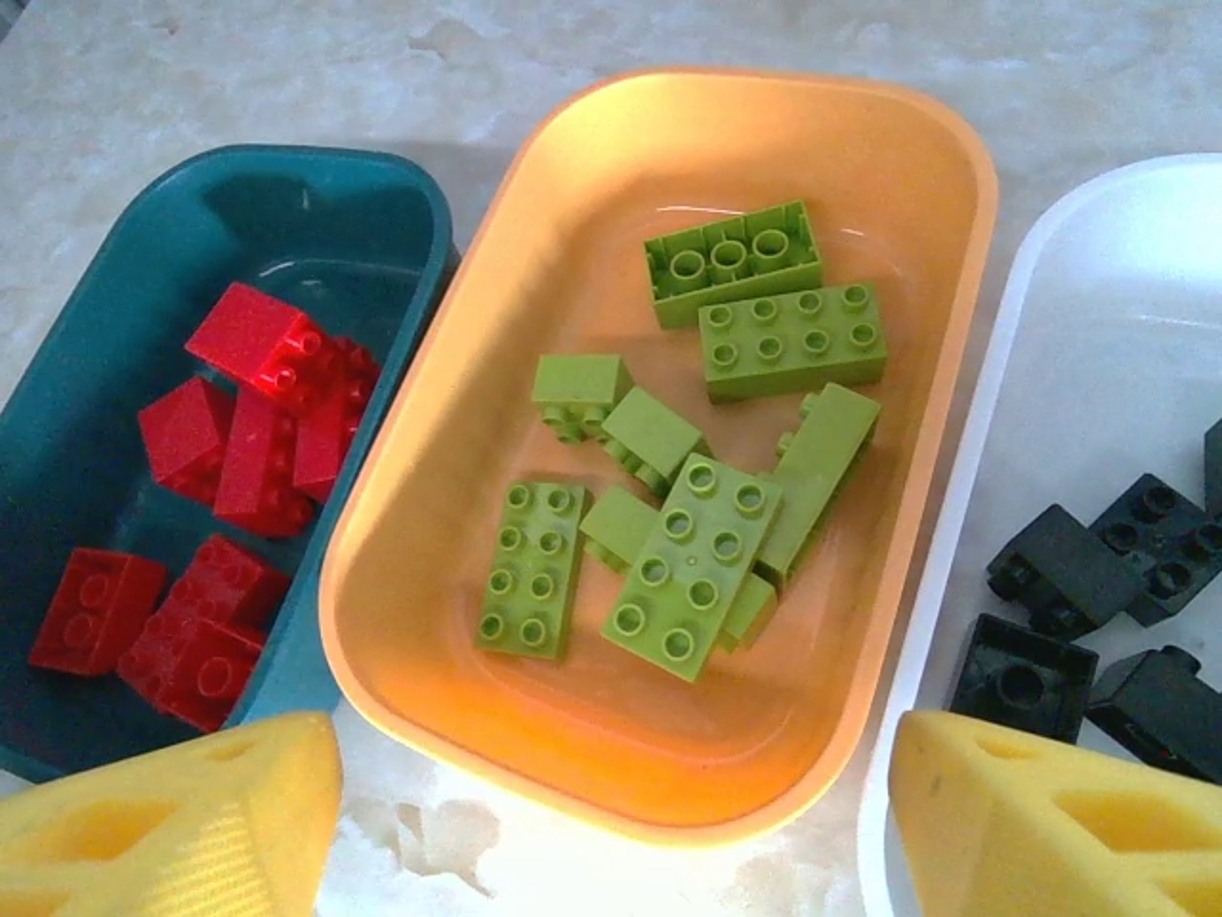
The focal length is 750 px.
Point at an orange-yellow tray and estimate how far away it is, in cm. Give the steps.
Position in the image: (652, 755)
Edge pixels: (425, 348), (921, 513)
Span in the image = sqrt((921 - 425)**2 + (513 - 348)**2) = 523 px
Actual span ~ 16.1 cm
Depth = focal length * actual span / span in the image = 750 * 16.1 / 523 = 23.1 cm
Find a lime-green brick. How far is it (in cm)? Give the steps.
Position in the image: (760, 253)
Edge pixels: (651, 288), (814, 242)
Span in the image = sqrt((814 - 651)**2 + (288 - 242)**2) = 169 px
Actual span ~ 6.4 cm
Depth = focal length * actual span / span in the image = 750 * 6.4 / 169 = 28.4 cm
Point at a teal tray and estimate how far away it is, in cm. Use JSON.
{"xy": [337, 230], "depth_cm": 34.1}
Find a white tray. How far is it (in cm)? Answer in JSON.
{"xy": [1100, 377], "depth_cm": 25.5}
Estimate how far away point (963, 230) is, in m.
0.232
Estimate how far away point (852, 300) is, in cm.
26.8
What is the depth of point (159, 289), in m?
0.333
